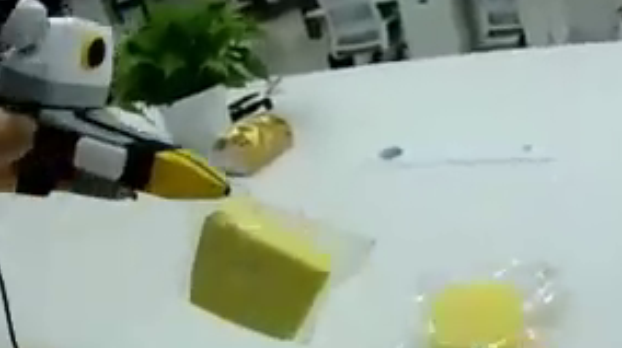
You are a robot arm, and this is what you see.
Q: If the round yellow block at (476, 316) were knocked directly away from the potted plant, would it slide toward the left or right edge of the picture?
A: right
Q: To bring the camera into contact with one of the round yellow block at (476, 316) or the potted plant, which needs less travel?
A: the round yellow block
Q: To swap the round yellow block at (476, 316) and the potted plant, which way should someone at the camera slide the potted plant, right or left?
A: right
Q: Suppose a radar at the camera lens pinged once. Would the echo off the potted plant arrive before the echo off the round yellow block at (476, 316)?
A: no
